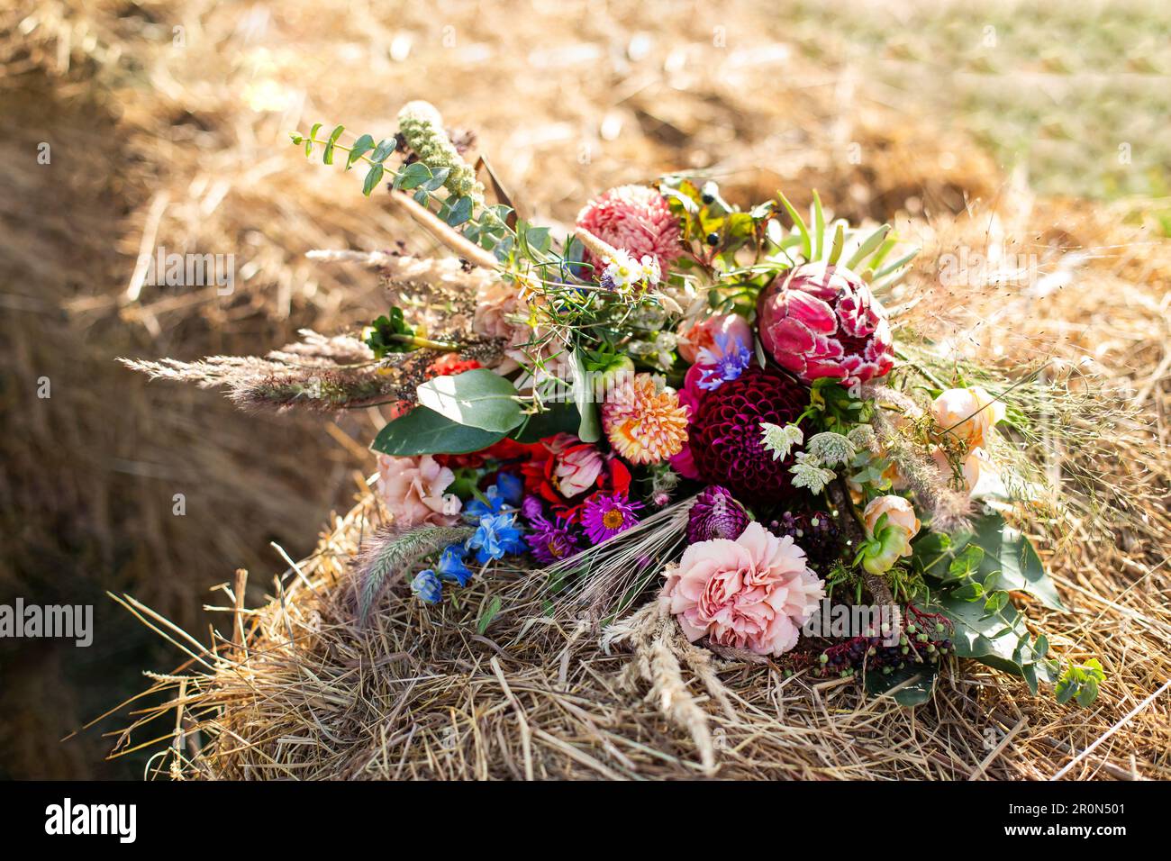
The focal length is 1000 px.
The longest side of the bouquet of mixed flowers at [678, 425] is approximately 19.7 in.
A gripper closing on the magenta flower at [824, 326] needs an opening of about 2.8 in.
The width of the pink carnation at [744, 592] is 3.0 in.
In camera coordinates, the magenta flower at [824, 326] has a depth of 18.6 in.
